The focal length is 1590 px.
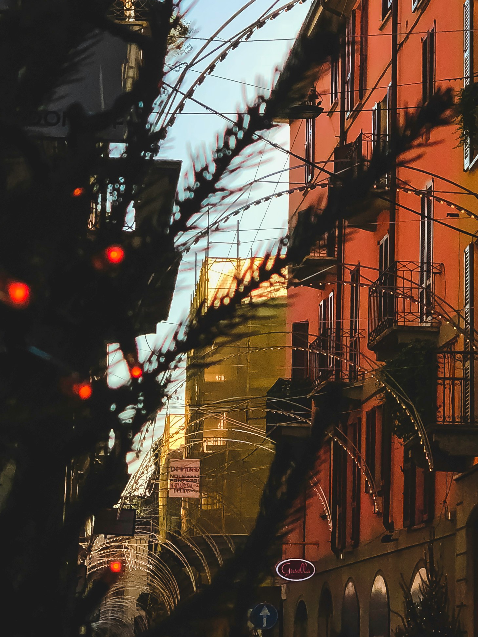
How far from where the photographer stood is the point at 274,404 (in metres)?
39.7

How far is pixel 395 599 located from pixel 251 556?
30361 mm

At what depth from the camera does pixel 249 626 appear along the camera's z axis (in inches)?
80.6

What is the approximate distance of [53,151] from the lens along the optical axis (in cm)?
222

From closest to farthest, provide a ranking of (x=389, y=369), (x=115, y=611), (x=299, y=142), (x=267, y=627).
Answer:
(x=115, y=611), (x=267, y=627), (x=389, y=369), (x=299, y=142)

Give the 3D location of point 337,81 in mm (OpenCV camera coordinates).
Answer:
(441, -1063, 7079)

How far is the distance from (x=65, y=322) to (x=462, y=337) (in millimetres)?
24757

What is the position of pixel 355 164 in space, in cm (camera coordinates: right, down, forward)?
(14, -19, 197)

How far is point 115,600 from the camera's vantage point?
2.50m

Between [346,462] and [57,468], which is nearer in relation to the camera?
[57,468]

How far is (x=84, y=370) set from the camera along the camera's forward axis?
179 cm

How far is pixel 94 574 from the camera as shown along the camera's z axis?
80.1 inches

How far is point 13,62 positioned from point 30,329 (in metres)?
0.30

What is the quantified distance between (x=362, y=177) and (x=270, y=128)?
13cm

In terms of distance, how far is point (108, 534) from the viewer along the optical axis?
9.72ft

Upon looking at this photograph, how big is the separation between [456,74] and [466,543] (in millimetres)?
8414

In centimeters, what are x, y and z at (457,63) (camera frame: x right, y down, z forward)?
(392, -457, 2824)

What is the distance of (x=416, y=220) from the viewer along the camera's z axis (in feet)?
103

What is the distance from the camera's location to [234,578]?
78.4 inches

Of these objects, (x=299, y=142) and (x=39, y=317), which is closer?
(x=39, y=317)

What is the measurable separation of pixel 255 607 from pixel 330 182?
1.79 feet

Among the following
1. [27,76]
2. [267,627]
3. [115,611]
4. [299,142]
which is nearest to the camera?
[27,76]
